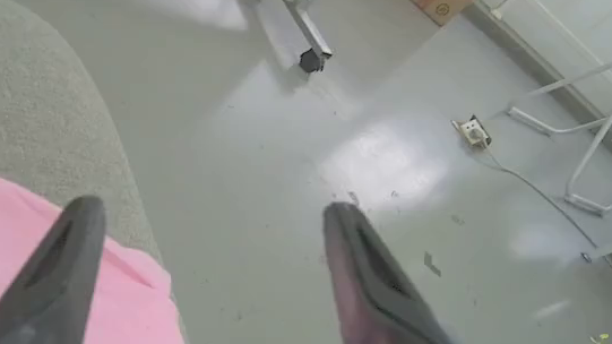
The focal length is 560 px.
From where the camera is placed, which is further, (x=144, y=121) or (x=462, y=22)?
(x=462, y=22)

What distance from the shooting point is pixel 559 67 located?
2988 mm

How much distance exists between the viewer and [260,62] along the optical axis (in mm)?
1316

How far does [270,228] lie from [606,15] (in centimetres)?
245.4

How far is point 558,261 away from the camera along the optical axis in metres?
1.75

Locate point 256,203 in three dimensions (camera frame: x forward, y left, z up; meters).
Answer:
(1.016, 0.089, -0.057)

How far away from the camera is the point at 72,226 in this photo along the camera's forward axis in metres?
0.09

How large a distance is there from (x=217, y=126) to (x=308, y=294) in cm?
35.4

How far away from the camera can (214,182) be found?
0.97m

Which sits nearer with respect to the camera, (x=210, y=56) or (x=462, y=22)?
(x=210, y=56)

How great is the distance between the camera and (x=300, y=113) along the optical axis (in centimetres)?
129.6

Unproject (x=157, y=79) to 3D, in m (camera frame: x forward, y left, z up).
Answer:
(1.017, 0.273, 0.172)

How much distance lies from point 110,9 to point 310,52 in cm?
51.1

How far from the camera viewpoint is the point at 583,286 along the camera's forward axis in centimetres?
175.6

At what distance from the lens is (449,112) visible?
1.91 m

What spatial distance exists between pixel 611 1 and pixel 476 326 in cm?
214.2

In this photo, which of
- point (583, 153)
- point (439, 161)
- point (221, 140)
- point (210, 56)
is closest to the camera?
point (221, 140)

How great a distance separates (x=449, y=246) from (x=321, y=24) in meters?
0.72

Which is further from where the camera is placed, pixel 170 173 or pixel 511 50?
pixel 511 50

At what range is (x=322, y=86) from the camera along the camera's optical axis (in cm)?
145.5

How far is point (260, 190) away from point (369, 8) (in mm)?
1186

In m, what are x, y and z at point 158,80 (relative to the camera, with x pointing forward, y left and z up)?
(1.022, 0.272, 0.171)

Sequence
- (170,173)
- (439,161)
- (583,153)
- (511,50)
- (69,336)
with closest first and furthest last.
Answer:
(69,336) → (170,173) → (439,161) → (583,153) → (511,50)
